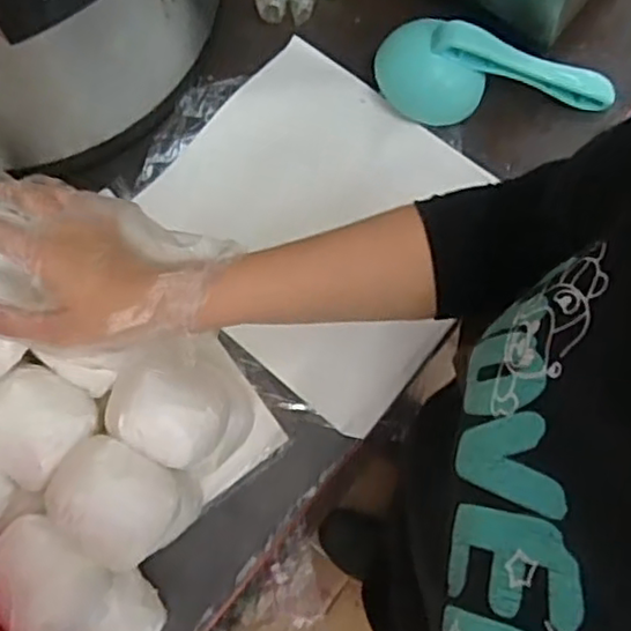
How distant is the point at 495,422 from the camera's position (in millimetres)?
316

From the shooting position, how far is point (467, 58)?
2.023 ft

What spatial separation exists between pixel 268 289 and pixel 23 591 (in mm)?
246

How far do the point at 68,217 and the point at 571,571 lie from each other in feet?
1.149

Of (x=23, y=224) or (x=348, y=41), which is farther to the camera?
(x=348, y=41)

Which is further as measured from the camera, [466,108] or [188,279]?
[466,108]

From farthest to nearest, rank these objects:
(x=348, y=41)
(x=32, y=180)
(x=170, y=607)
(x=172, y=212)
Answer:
(x=348, y=41) → (x=172, y=212) → (x=170, y=607) → (x=32, y=180)

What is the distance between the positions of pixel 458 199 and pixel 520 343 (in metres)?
0.178

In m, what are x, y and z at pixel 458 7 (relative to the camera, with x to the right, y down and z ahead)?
(0.133, -0.287, 0.689)

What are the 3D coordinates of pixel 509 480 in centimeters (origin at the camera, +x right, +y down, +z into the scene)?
(7.9, 6.7, 30.0)

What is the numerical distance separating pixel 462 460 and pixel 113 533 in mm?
255

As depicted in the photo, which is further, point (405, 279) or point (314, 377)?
point (314, 377)

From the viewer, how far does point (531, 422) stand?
293mm

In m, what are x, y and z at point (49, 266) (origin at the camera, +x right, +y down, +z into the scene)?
(-0.157, -0.029, 0.439)

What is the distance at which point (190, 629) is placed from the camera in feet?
1.839

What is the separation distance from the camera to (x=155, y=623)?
0.530 m

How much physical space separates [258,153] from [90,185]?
14.8 cm

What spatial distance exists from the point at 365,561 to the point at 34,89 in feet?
3.487

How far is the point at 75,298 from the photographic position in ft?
1.451

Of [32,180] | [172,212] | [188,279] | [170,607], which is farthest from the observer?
[172,212]

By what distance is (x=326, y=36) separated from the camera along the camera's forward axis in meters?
0.706

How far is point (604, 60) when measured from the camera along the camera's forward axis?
67.1 centimetres

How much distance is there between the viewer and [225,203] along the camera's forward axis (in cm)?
64.5
